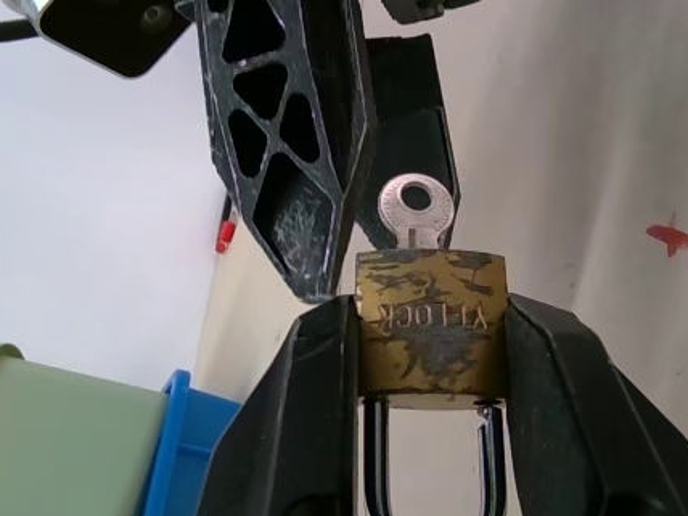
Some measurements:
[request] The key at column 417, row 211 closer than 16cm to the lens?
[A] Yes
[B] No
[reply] A
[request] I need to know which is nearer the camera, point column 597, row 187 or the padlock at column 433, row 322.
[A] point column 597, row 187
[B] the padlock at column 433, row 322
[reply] B
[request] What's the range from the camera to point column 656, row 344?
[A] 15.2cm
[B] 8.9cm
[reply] A
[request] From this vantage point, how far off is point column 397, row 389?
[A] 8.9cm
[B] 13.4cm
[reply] A
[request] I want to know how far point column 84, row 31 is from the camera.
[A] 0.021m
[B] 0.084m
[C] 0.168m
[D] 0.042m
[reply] C
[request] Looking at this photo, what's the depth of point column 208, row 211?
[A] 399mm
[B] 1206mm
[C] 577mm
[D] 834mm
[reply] D
